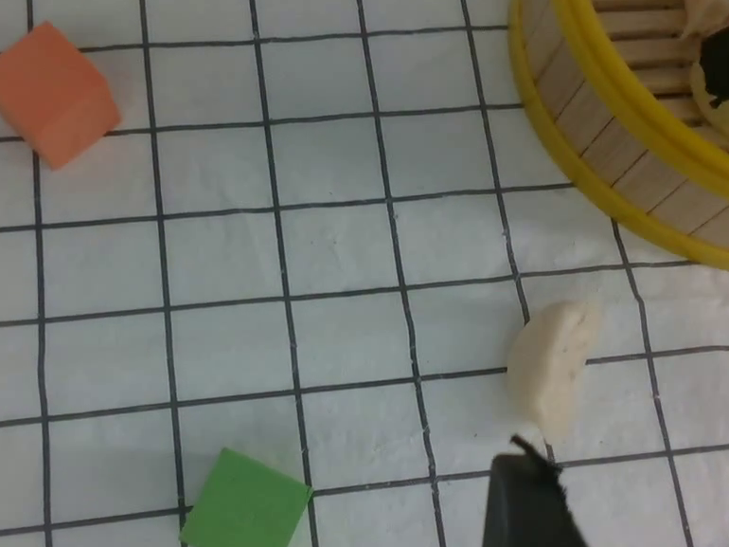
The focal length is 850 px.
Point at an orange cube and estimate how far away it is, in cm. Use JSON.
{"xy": [46, 93], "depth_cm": 33.1}
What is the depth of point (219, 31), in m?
0.387
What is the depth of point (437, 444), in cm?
34.0
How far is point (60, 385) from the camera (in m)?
0.333
